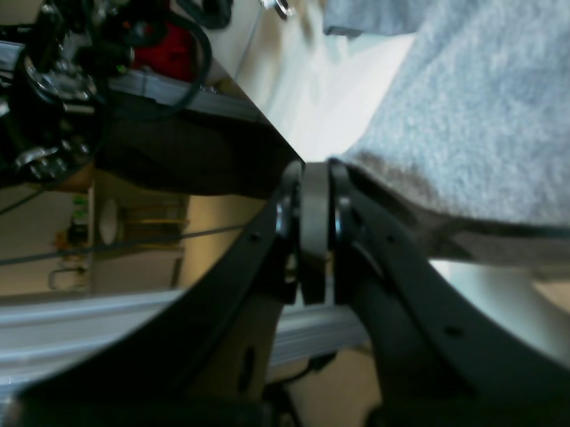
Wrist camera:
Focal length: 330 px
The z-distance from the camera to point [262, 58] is 20 in.
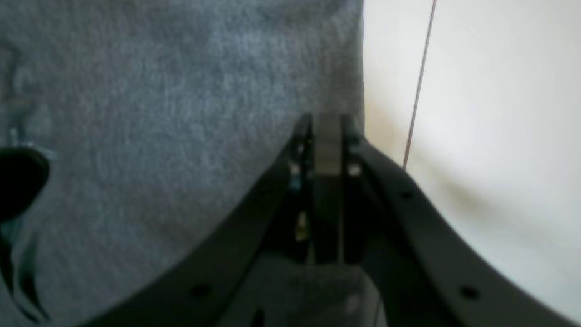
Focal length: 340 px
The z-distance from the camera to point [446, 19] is 6 in.
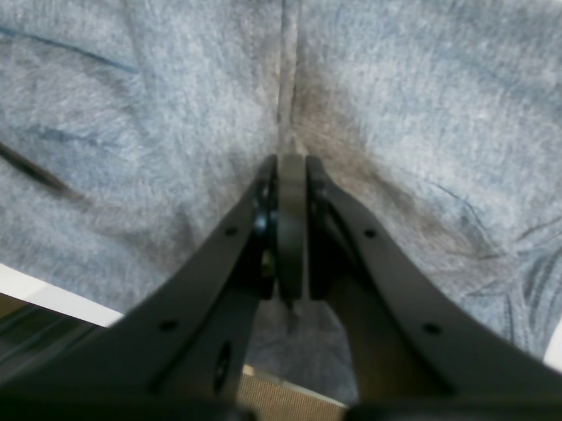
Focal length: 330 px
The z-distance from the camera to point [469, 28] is 5 in.
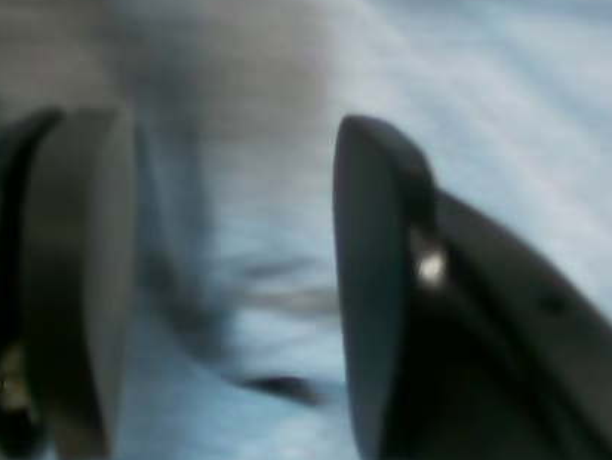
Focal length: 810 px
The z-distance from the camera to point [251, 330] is 10 in.
